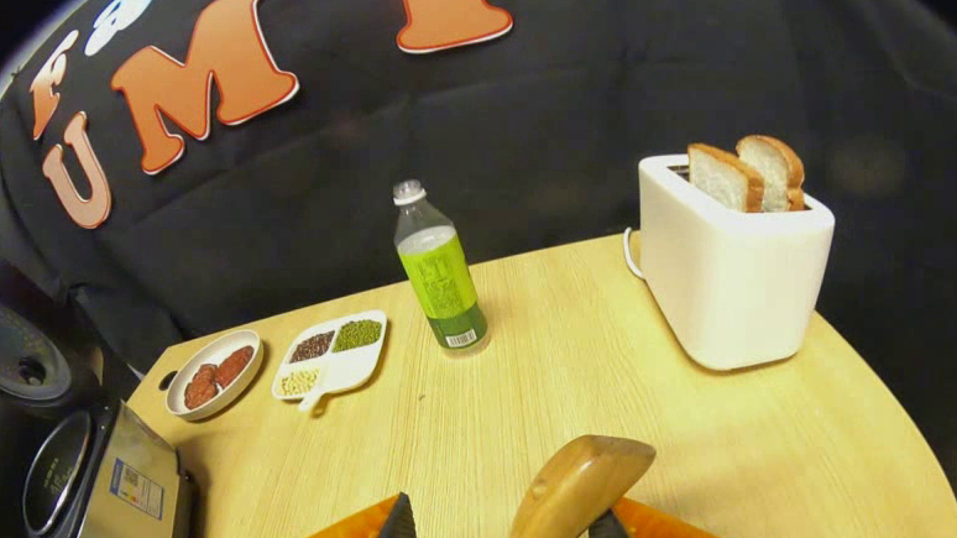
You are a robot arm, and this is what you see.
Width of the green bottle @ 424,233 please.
0.056 m

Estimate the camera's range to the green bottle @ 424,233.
0.344 m

